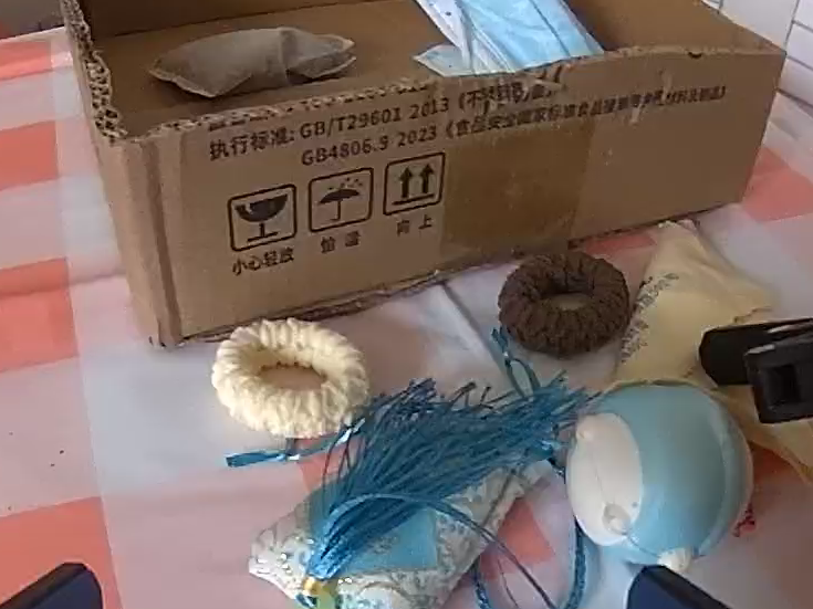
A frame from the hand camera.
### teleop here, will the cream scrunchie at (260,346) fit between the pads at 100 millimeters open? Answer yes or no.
Yes.

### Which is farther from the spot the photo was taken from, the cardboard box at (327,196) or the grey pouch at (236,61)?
The grey pouch.

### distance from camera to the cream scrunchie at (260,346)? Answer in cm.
About 24.9 centimeters.

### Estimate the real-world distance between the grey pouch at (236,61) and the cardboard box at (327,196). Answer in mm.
About 132 millimeters.

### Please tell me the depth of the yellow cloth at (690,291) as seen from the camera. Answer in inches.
About 10.8 inches.

